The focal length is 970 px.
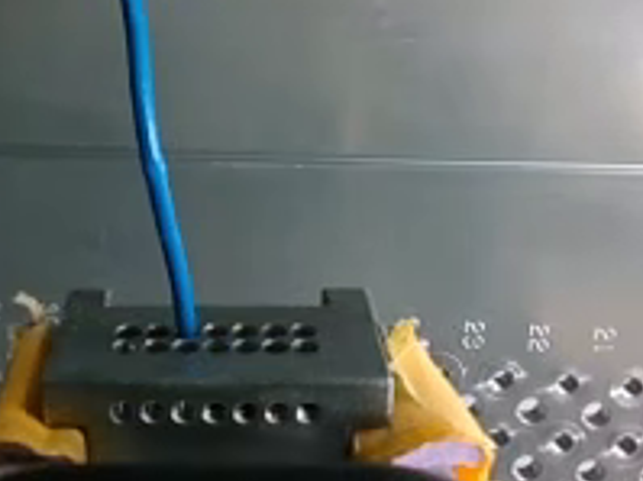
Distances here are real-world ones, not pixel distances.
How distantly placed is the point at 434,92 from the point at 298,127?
0.043 meters

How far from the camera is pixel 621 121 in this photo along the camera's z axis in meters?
0.308

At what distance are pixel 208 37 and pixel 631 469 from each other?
0.640ft

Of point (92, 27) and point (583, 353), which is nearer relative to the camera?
point (92, 27)

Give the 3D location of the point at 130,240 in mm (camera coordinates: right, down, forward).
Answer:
(-62, 0, 314)

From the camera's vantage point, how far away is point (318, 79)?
0.303 meters

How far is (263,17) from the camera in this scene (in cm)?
29.9

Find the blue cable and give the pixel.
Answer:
(143, 101)

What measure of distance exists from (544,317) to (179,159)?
12.7 cm

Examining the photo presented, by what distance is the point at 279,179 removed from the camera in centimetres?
31.0

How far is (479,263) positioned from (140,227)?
0.358 feet

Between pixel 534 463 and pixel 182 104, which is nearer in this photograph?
pixel 182 104

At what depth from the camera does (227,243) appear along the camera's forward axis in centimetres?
31.4

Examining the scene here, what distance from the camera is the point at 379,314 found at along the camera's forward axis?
12.65 inches

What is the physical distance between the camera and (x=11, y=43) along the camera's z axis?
0.299 m

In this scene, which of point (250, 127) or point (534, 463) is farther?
point (534, 463)

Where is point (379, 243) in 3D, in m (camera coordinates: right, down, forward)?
(0.018, 0.001, 0.315)

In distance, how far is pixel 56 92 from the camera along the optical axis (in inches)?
11.90
